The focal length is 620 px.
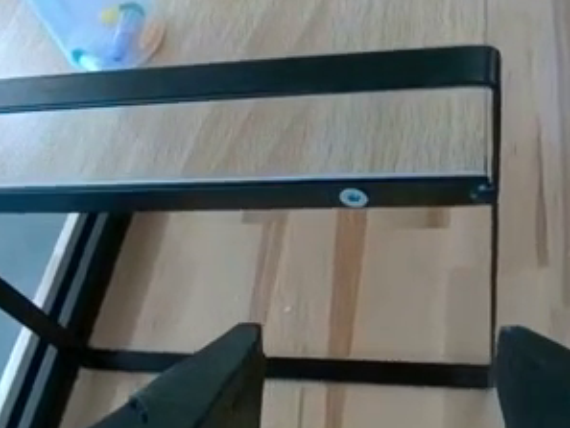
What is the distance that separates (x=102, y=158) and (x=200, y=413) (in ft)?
0.403

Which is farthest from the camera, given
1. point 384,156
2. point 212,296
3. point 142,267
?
point 142,267

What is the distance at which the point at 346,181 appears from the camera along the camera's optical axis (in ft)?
0.500

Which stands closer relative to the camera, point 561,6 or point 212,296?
point 212,296

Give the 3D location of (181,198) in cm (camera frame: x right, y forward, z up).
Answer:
(-2.7, 16.9, 0.4)

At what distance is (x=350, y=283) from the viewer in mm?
300

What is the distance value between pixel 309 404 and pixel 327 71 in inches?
7.05

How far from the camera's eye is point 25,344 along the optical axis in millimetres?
309

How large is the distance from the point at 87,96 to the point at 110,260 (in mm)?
203

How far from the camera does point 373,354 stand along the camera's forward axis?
0.905 ft

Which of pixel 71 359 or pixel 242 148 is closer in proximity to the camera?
pixel 242 148

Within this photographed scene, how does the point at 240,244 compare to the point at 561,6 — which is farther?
the point at 561,6

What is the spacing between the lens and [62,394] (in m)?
0.302

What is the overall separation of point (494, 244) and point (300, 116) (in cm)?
16.0

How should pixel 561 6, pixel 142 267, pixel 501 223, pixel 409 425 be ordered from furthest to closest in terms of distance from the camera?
pixel 561 6 → pixel 142 267 → pixel 501 223 → pixel 409 425

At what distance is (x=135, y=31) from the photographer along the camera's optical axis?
0.661 feet

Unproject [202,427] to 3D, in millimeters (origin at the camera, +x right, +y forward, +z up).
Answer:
(-9, 68, -24)

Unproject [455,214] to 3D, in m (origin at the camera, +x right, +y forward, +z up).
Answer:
(0.086, 0.306, 0.000)

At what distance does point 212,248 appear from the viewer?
1.100ft

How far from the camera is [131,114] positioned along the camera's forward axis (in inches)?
7.41

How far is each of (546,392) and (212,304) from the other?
0.244 meters

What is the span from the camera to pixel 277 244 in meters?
0.325
